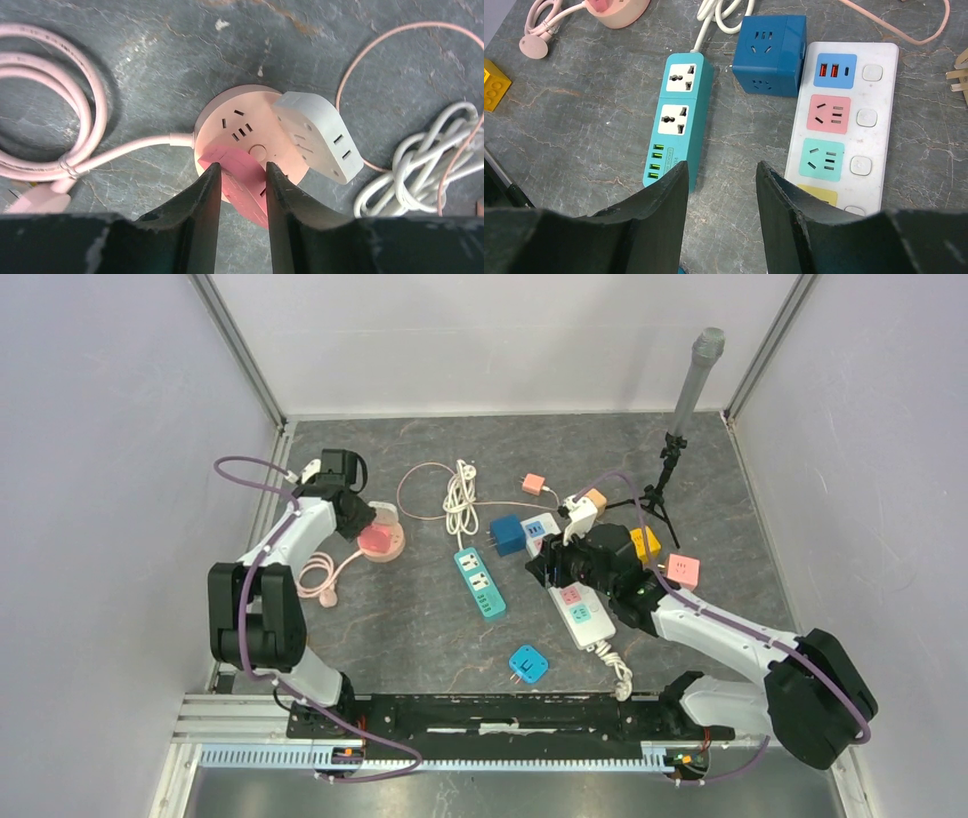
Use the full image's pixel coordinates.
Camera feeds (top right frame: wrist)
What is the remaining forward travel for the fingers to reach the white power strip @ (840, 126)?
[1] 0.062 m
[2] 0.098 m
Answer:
[1]
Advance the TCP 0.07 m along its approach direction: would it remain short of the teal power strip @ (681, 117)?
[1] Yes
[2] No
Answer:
[1]
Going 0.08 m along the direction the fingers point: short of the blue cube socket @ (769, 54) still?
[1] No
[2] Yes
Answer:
[2]
